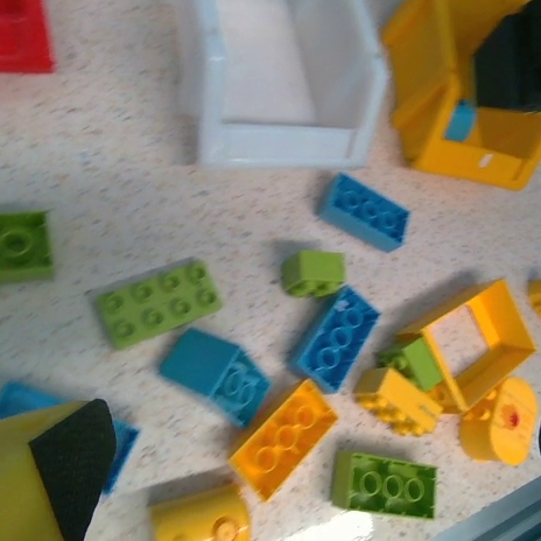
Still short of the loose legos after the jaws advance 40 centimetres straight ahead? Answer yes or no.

no

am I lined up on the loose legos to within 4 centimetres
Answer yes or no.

no

